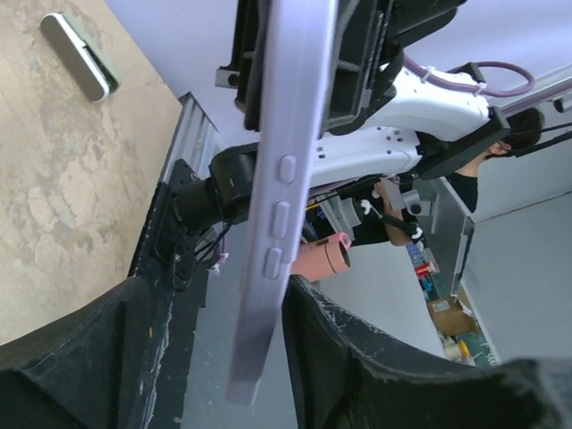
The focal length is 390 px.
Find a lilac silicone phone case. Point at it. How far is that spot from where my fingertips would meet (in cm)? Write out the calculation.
Where the fingertips would meet: pixel (216, 283), depth ~ 14.8 cm
Lilac silicone phone case: pixel (295, 44), depth ~ 7.7 cm
Forward = object depth - fingertip depth = 7.7 - 14.8 = -7.1 cm
Right of the fingertips ~ 2.0 cm
Down from the fingertips ~ -6.0 cm
Total distance = sqrt(forward**2 + right**2 + down**2) = sqrt((-7.1)**2 + 2.0**2 + (-6.0)**2) = 9.5 cm
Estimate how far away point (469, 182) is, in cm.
158.2
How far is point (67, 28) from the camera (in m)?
0.438
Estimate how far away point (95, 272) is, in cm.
38.1
